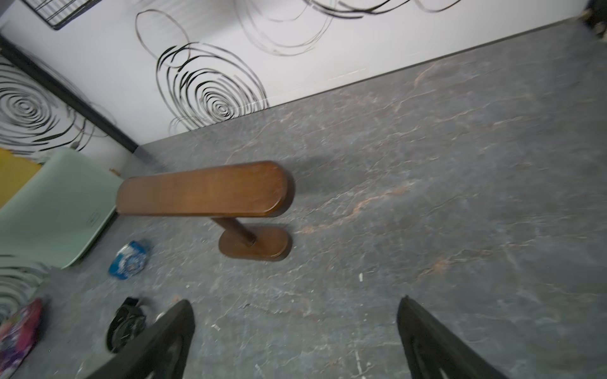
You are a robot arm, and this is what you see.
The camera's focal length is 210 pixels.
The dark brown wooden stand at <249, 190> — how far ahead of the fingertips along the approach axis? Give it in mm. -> 102 mm forward.
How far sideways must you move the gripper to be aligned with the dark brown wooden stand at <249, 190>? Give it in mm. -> 43 mm to the left or so.
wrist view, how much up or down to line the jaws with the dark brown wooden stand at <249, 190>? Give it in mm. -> Jog 4 mm up.
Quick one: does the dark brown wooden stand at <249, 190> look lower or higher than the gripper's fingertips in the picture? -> The dark brown wooden stand at <249, 190> is higher in the picture.
